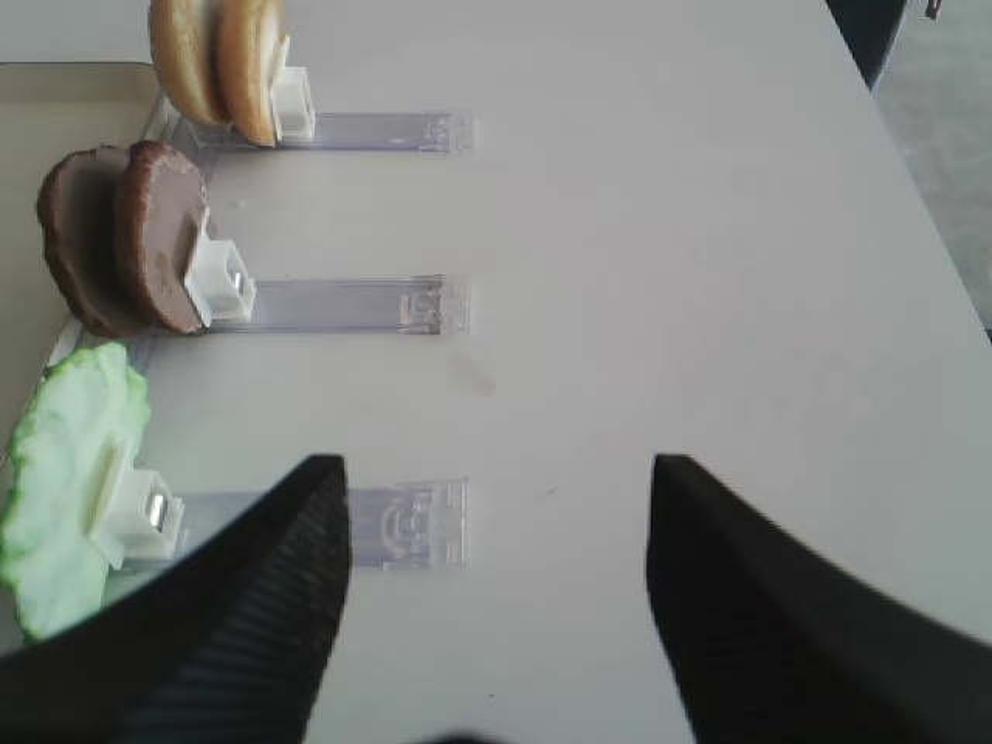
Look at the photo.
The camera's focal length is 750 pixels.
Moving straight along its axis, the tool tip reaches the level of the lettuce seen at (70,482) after 13.0 cm.
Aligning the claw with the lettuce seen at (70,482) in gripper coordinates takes 15.1 cm to the left and 7.6 cm down.
